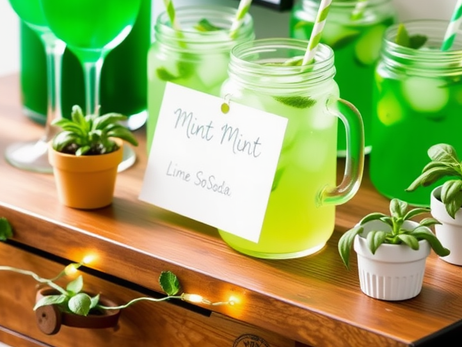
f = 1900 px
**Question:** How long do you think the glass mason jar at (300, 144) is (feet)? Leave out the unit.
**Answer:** 0.4

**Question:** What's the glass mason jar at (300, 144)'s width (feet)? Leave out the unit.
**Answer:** 0.3

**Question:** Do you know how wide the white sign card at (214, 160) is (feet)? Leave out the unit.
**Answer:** 0.3

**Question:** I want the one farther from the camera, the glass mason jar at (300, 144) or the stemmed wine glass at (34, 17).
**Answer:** stemmed wine glass

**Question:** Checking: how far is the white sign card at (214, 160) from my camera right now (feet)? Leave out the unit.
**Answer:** 3.9

